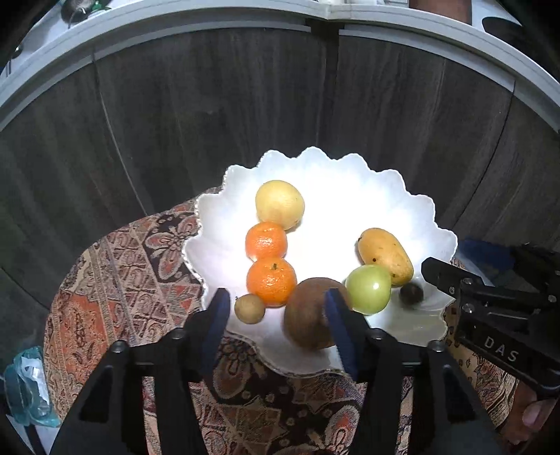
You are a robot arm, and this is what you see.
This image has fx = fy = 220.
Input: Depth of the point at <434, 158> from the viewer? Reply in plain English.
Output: The point at <434, 158> appears at a camera distance of 0.281 meters.
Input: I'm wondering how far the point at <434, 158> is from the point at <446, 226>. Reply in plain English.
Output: From the point at <446, 226> to the point at <434, 158> it is 0.132 meters.
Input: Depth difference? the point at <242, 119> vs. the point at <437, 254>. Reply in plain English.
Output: The point at <242, 119> is more remote from the camera than the point at <437, 254> by 0.173 meters.
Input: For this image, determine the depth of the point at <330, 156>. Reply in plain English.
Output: The photo places the point at <330, 156> at a depth of 0.507 meters.
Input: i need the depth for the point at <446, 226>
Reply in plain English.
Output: The point at <446, 226> is at a depth of 0.318 meters.
